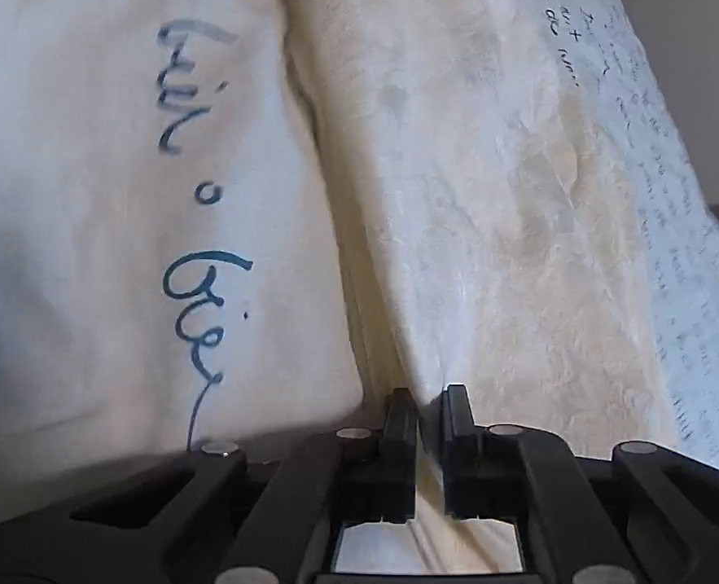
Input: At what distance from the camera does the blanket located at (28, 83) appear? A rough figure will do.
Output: 4 in.
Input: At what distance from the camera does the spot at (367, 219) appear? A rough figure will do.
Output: 5 in.
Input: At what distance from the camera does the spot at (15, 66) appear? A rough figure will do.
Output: 4 in.
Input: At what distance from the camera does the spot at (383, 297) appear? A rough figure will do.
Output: 5 in.
